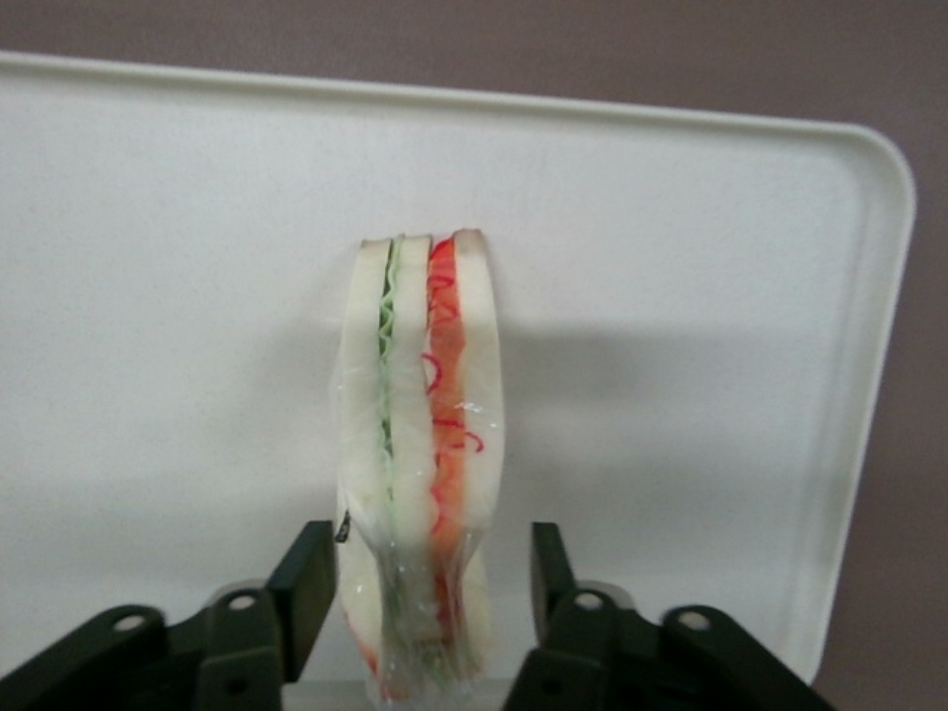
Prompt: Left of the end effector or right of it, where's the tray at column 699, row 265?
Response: It's right for the tray at column 699, row 265.

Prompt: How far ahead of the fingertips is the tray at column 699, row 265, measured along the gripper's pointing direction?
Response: 3.2 inches in the pointing direction.

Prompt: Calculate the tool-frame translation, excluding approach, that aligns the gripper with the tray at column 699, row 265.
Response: It's 4.0 inches to the right and 3.1 inches up in the gripper's frame.

